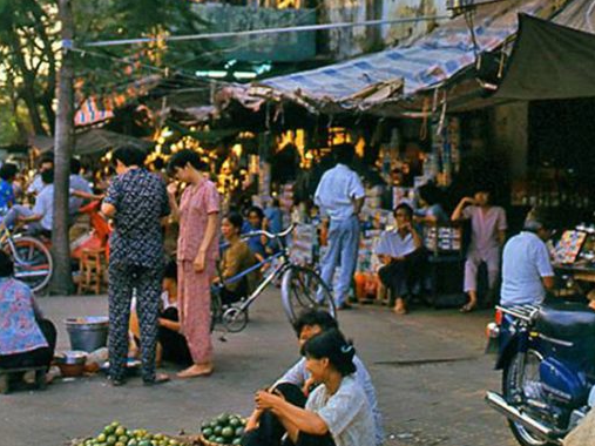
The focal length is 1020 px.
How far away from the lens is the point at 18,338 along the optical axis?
7.75m

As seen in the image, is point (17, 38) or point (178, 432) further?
point (17, 38)

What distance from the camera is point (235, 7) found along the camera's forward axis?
65.0ft

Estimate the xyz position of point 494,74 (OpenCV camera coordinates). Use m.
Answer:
(1.85, -1.39, 9.75)

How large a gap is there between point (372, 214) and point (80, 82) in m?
7.46

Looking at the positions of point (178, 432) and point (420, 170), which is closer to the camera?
point (178, 432)

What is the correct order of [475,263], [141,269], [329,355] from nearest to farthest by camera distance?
[329,355], [141,269], [475,263]

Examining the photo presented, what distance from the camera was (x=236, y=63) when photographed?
63.2 ft

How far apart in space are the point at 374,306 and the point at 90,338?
4928 mm

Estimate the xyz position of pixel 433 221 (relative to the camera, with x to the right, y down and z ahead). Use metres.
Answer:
(1.68, -0.02, 12.75)

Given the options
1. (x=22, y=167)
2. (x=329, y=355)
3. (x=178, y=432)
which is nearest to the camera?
(x=329, y=355)

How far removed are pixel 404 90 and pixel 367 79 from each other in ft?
4.67

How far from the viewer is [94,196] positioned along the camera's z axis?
14753 mm

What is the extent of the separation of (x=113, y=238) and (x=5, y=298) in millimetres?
1043

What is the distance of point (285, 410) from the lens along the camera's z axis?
4.90 m

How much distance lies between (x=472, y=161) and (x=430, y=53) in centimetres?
218

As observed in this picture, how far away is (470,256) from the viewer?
12377 millimetres

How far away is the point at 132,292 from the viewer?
8332 mm

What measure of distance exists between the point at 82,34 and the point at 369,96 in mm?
10915

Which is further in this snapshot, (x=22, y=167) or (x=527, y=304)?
(x=22, y=167)

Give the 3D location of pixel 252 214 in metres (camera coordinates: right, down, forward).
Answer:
(-0.71, -0.14, 16.26)

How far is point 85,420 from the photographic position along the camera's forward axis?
6968mm

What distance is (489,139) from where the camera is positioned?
13.8 meters
